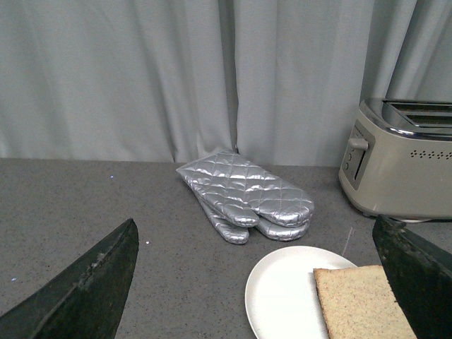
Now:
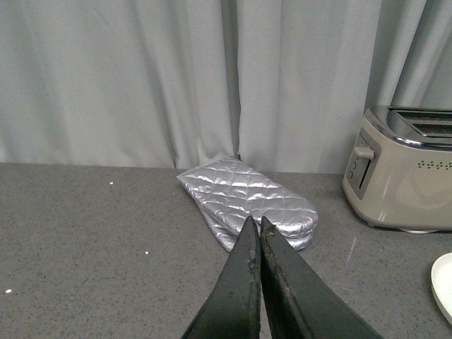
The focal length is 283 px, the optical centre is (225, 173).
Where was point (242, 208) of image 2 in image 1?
[240, 199]
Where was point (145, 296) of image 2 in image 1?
[146, 283]
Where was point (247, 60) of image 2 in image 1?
[244, 54]
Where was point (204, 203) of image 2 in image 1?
[203, 195]
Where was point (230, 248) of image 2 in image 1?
[229, 238]
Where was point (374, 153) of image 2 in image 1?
[368, 144]
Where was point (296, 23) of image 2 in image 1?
[292, 18]
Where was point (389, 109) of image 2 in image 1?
[383, 102]
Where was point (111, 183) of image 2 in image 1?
[111, 176]
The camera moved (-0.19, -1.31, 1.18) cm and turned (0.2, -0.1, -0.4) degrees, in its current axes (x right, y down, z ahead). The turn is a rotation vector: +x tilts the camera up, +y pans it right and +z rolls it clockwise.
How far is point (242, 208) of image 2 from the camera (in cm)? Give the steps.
Match in image 1: (240, 199)
Lens distortion: small
With the camera's turn undone = (240, 199) rotated by (-0.2, 0.1, 0.4) degrees = (240, 200)
Disparity in y = 200 - 208 = -8 px, too small to triangulate
Depth ≈ 51.0 cm
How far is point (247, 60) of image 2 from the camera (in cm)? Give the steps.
Match in image 1: (244, 54)
Lens distortion: small
With the camera's turn undone = (244, 54) rotated by (-0.2, 0.1, 0.4) degrees = (245, 55)
Disparity in y = 55 - 60 = -5 px, too small to triangulate
Depth ≈ 51.5 cm
